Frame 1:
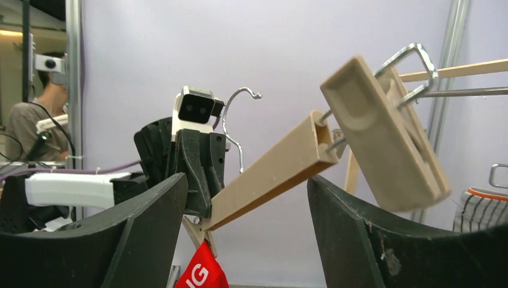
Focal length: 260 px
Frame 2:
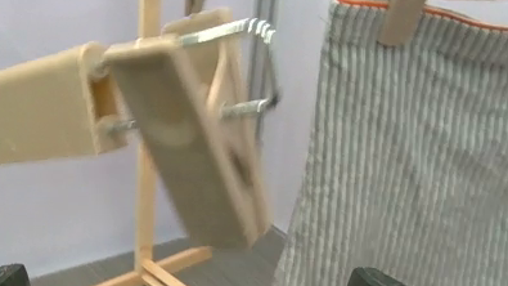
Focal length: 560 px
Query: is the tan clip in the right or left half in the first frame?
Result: Right.
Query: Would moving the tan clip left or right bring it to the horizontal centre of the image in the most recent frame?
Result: Right.
